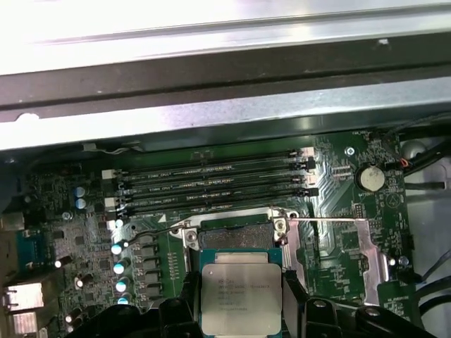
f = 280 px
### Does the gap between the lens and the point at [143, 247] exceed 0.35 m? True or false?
false

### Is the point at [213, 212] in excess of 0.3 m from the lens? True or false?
false

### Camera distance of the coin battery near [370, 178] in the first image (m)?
0.221 m

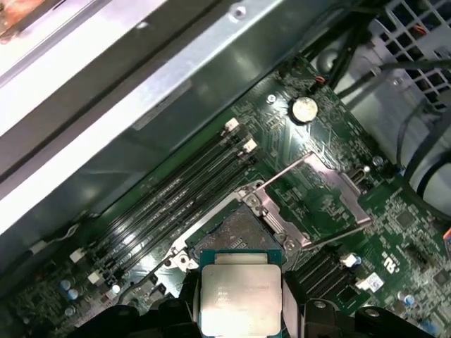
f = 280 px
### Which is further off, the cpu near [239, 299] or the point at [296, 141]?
the point at [296, 141]

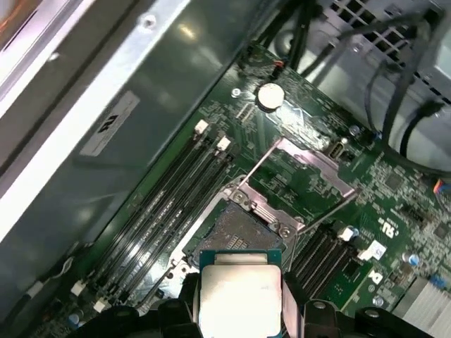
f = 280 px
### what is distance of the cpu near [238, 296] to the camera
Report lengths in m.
0.148 m

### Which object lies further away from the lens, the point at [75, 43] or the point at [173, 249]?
the point at [173, 249]

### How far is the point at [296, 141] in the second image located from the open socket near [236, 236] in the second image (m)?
0.090 m

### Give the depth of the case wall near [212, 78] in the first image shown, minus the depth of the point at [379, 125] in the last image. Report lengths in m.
-0.172 m

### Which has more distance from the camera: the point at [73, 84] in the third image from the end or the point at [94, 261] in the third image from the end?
the point at [94, 261] in the third image from the end

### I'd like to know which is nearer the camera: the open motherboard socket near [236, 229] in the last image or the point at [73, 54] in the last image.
the point at [73, 54] in the last image

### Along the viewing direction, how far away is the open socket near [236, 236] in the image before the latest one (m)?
0.220 m

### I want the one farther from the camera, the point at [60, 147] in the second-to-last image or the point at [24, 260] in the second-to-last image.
the point at [24, 260] in the second-to-last image

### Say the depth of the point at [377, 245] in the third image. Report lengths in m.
0.227 m

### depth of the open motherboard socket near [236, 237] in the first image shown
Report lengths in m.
0.220 m

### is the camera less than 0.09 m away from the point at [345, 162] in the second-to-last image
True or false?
false

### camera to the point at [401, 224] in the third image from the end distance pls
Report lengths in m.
0.229 m

